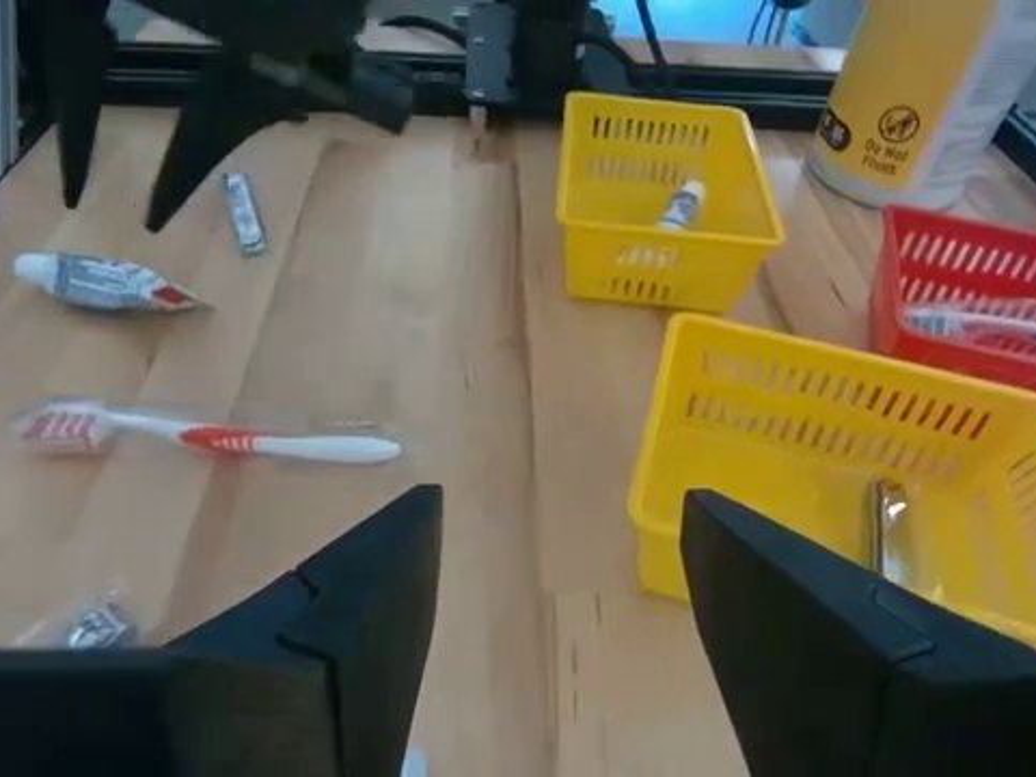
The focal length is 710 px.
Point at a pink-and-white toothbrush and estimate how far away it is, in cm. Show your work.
Position in the image: (67, 424)
Endpoints: (14, 424), (387, 438)
Size in pixels = √((387 - 14)² + (438 - 424)²) = 373 px
Physical size ≈ 16.5 cm
Distance from the camera = focal length × physical size / size in pixels = 710 × 16.5 / 373 = 31.4 cm
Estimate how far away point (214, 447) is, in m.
0.302
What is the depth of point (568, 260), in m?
0.365
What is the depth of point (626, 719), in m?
0.235
